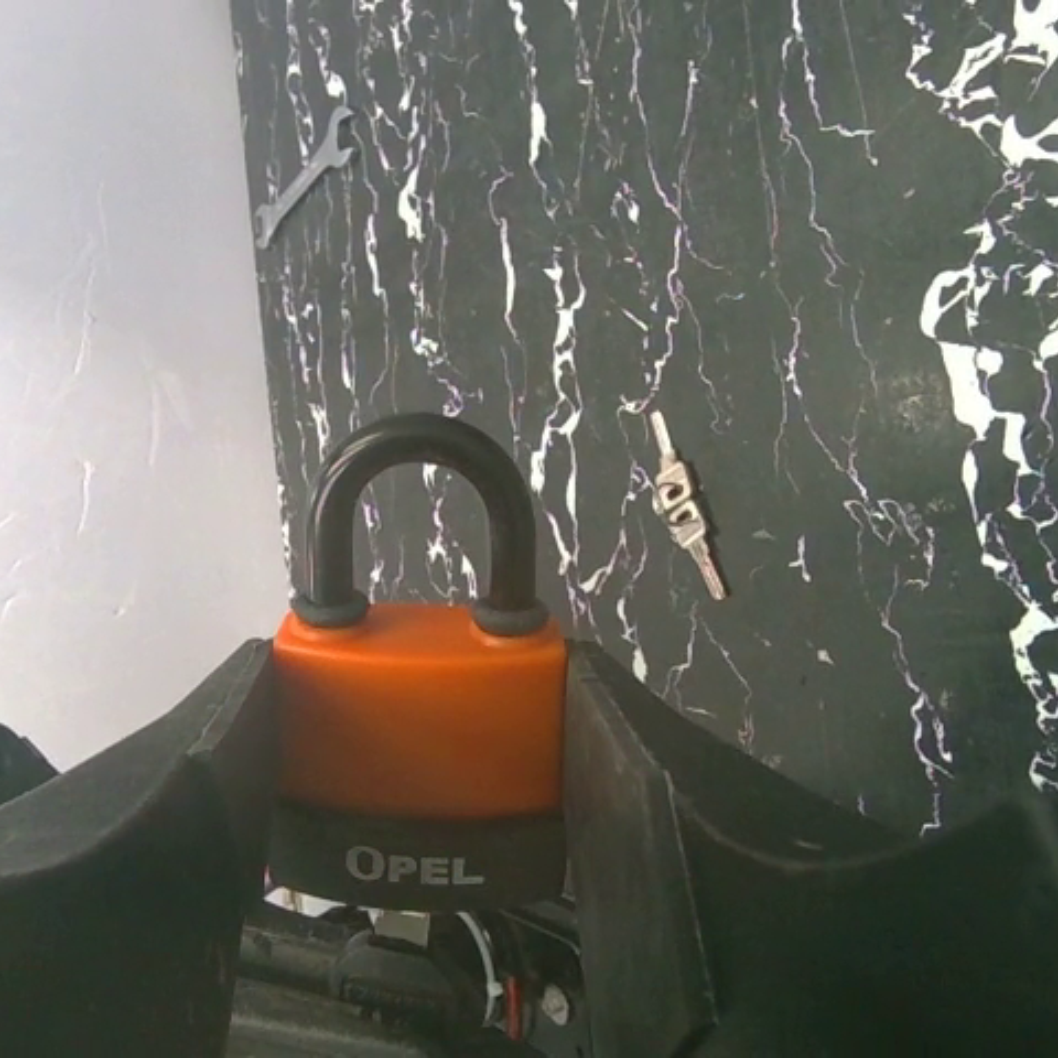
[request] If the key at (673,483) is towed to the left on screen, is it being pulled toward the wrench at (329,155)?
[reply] Yes.
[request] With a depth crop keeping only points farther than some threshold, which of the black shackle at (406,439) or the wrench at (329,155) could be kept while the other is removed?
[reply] The wrench.
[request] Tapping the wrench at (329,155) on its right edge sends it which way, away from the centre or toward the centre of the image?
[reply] Away from the centre.
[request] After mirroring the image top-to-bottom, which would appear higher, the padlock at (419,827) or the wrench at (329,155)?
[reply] The padlock.
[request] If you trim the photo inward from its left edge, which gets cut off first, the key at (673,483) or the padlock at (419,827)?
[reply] The padlock.
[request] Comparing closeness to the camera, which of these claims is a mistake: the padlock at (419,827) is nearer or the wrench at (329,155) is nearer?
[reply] The wrench is nearer.
